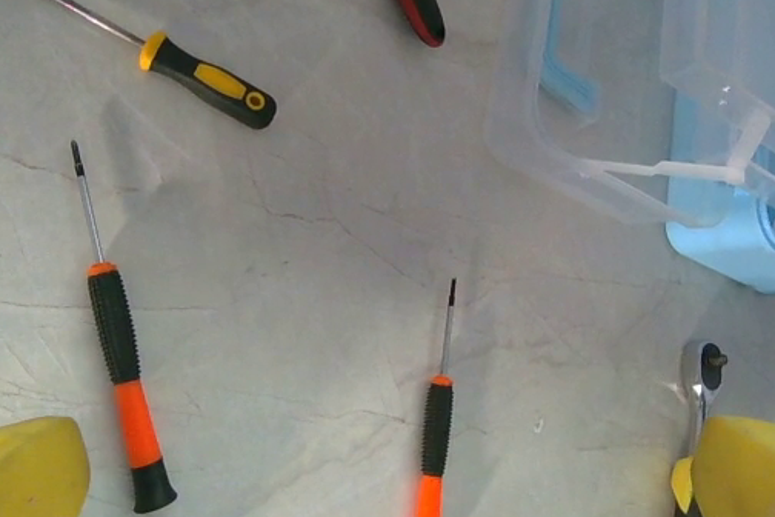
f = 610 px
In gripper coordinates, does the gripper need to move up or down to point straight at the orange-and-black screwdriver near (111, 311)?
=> down
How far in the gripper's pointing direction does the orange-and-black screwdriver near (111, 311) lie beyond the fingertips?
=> 0.122 m
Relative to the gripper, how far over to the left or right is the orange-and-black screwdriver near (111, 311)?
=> 0.104 m to the left
